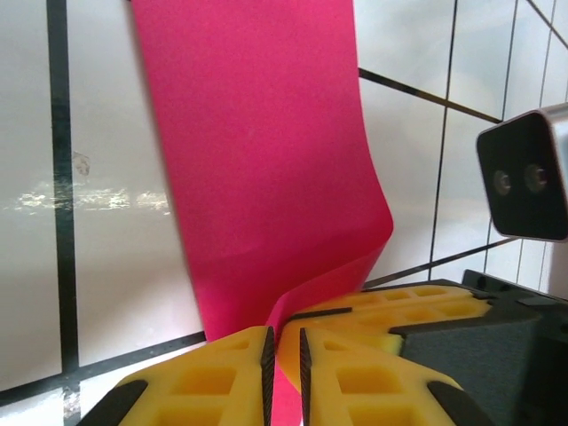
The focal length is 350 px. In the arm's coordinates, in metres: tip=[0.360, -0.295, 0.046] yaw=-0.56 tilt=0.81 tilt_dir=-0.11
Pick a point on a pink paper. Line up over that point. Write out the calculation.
Pink paper: at (285, 219)
Going straight down, the gripper lands at: (221, 308)
Error right in the image: about 0.028 m
Error up in the image: about 0.027 m
Image right, in the arm's axes = (cos(yaw), sin(yaw)) = (cos(-0.56), sin(-0.56)) = (0.847, -0.531)
Image up, in the arm's axes = (-sin(yaw), cos(yaw)) = (0.531, 0.847)
Move = error right * image right + error up * image up = 0.028 * (0.847, -0.531) + 0.027 * (0.531, 0.847) = (0.038, 0.008) m
Goal = tip + move = (0.360, -0.295) + (0.038, 0.008) = (0.398, -0.287) m
Length of the move = sqrt(0.038^2 + 0.008^2) = 0.039 m
Lined up to begin with (within 0.02 m)? 0.039 >= 0.02, so no
